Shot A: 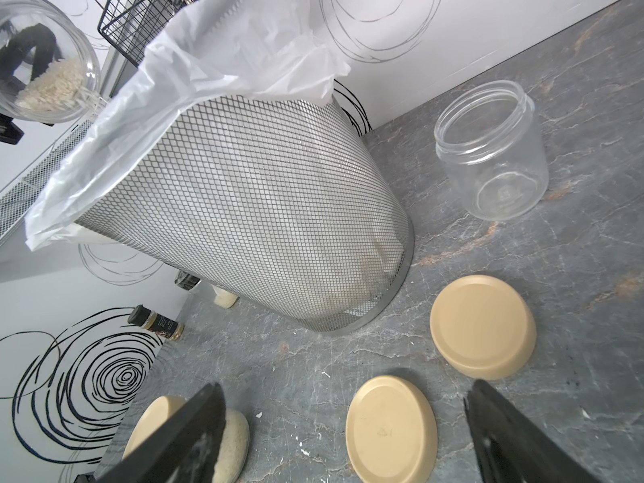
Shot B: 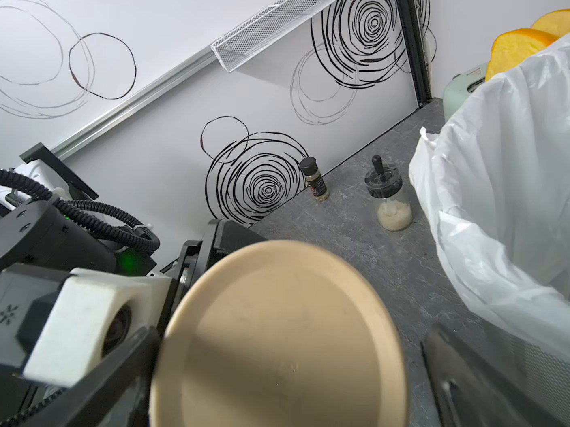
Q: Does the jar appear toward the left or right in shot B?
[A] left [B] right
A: [B]
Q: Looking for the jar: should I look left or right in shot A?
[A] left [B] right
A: [B]
